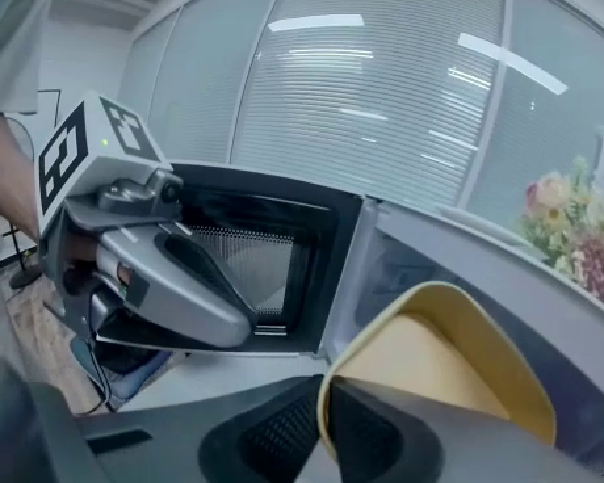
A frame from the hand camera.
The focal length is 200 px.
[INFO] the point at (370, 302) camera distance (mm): 279
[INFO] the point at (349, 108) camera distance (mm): 723
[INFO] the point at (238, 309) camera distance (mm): 117
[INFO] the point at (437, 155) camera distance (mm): 604
